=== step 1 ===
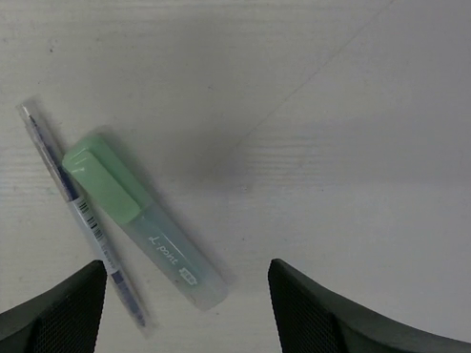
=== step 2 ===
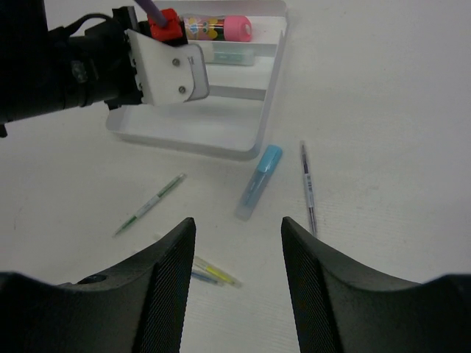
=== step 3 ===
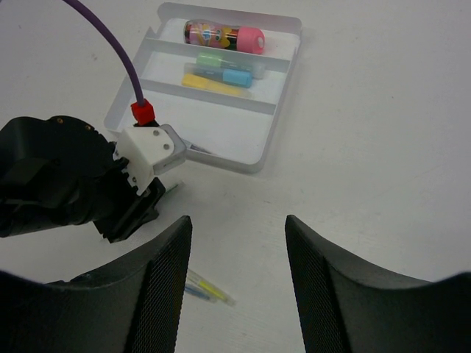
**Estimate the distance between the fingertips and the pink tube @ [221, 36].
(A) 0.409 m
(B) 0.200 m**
(A)

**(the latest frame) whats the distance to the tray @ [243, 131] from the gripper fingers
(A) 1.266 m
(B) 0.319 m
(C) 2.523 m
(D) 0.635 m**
(B)

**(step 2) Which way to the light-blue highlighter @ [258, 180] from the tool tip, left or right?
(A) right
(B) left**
(A)

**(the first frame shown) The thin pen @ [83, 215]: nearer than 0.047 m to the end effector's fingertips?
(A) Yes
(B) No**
(B)

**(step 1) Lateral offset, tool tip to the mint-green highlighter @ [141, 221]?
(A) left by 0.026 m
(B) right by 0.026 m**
(A)

